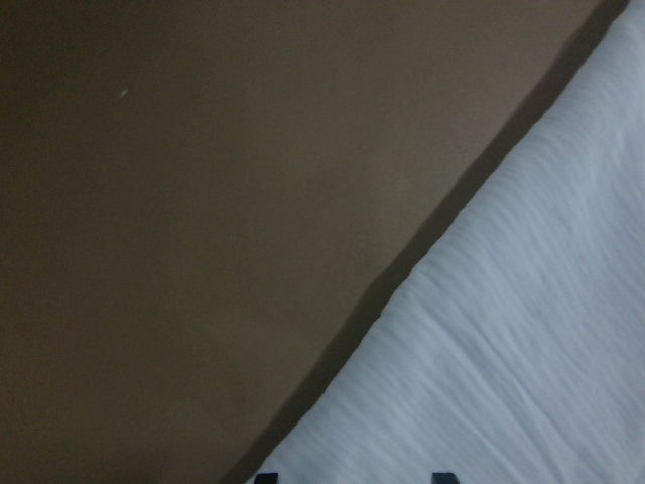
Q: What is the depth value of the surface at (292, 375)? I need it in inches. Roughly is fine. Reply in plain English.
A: The surface at (292, 375) sits 7 inches from the camera.
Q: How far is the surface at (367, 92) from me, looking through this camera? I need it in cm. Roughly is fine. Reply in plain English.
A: From the lens, the surface at (367, 92) is about 19 centimetres away.
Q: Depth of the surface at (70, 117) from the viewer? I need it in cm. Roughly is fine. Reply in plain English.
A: Looking through the camera, the surface at (70, 117) is about 16 centimetres away.
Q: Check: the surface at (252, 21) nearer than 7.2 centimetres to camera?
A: No.
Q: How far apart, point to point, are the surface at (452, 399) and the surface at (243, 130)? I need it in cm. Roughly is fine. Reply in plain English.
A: The estimated distance from the surface at (243, 130) to the surface at (452, 399) is 14 centimetres.
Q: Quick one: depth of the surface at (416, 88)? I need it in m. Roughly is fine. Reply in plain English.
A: The depth of the surface at (416, 88) is 0.20 metres.
